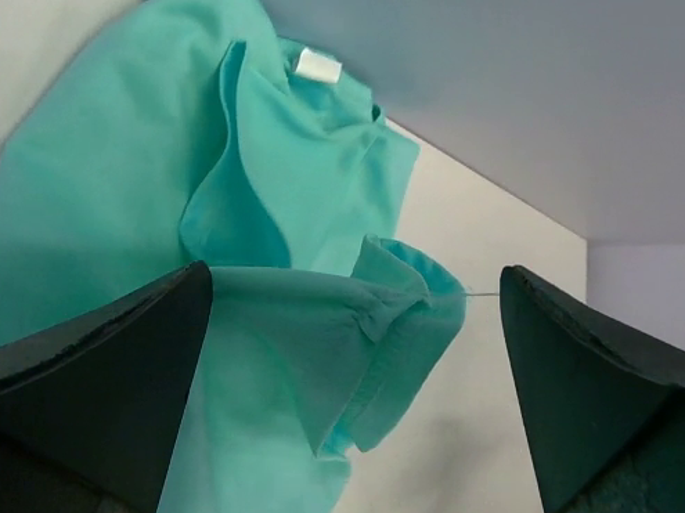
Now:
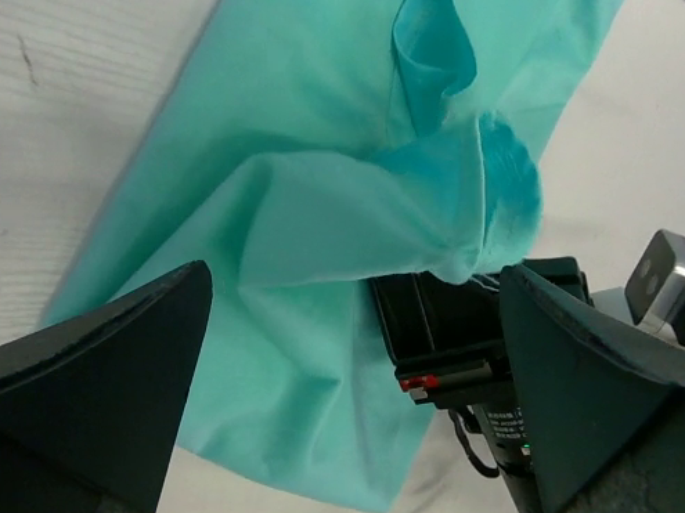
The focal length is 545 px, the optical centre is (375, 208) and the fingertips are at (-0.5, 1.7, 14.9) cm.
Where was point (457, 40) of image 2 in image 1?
[258, 227]
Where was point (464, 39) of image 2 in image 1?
[268, 223]
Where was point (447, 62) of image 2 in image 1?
[242, 255]
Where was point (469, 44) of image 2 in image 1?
[275, 227]
